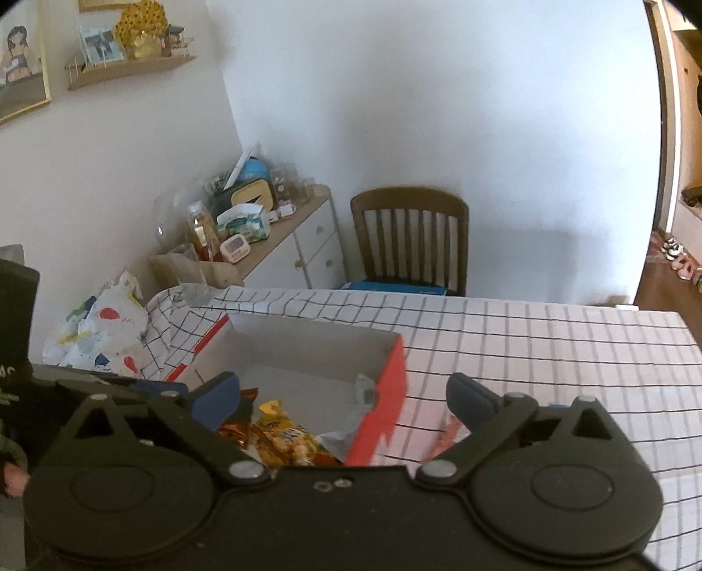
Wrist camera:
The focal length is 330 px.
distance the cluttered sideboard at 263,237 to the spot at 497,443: 92 centimetres.
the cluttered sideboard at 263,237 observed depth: 92 centimetres.
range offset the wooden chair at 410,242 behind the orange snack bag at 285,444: 86 centimetres.
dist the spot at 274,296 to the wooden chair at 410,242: 65 centimetres.
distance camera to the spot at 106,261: 72 centimetres.
